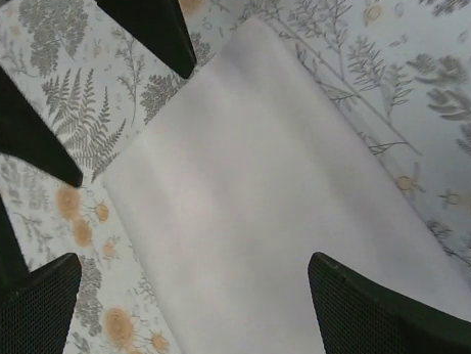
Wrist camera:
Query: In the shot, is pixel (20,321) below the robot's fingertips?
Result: Yes.
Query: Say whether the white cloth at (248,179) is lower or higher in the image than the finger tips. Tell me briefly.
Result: In the image, the white cloth at (248,179) appears higher than the finger tips.
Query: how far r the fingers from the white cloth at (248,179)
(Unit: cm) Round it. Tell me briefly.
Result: 16 cm from the fingertips.
